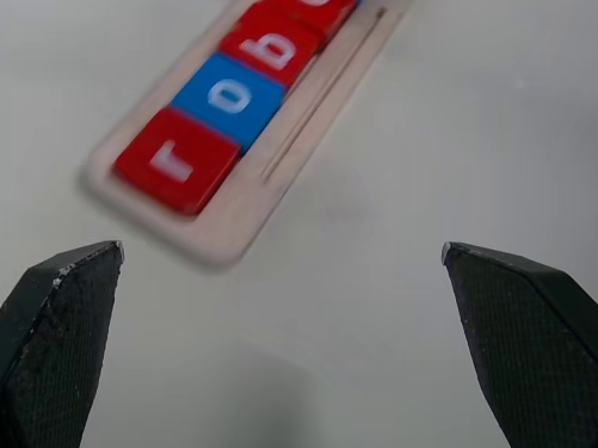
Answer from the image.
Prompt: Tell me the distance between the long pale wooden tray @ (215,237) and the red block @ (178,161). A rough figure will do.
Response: 3 cm

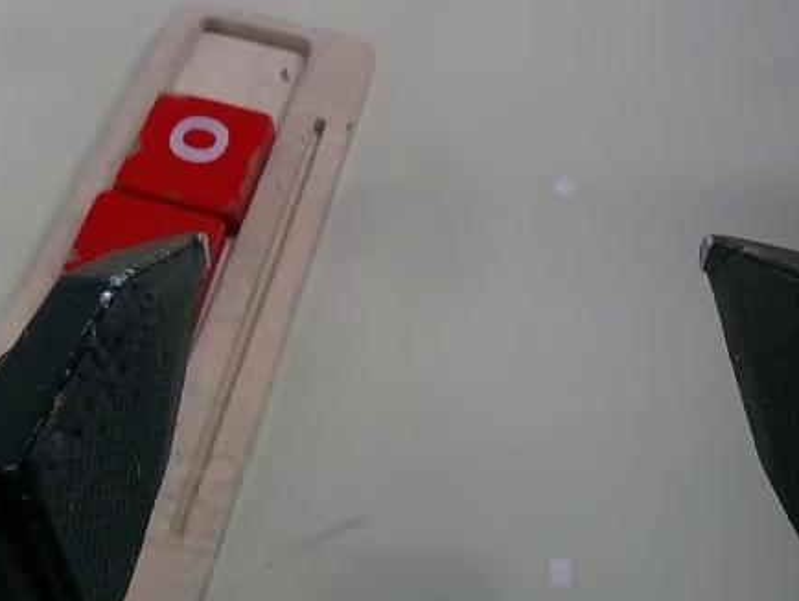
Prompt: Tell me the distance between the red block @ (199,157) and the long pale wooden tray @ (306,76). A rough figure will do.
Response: 4 cm

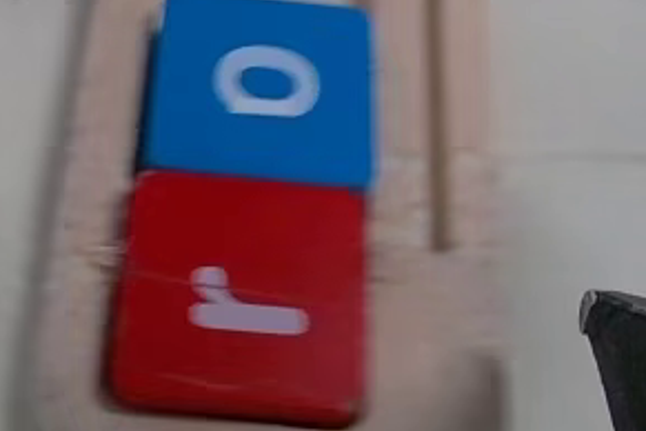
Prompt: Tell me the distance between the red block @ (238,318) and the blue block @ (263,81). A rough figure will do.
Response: 3 cm

